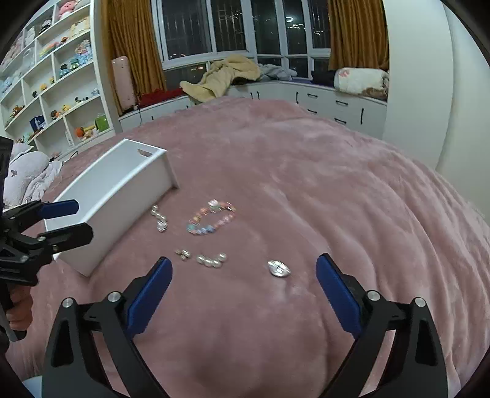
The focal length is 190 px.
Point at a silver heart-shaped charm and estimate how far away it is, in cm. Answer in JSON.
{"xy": [278, 268], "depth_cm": 22.8}
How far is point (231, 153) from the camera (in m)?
0.470
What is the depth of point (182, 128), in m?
0.594
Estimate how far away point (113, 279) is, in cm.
23.4
